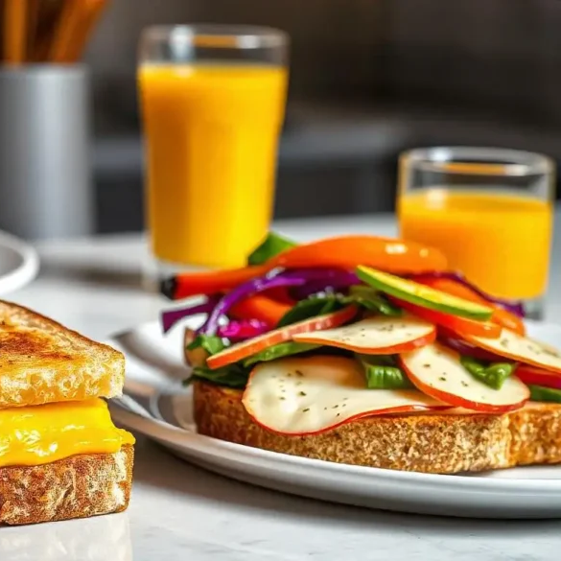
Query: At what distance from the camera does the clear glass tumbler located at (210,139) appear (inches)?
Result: Approximately 39 inches.
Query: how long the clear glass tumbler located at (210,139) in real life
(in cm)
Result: Approximately 11 centimeters.
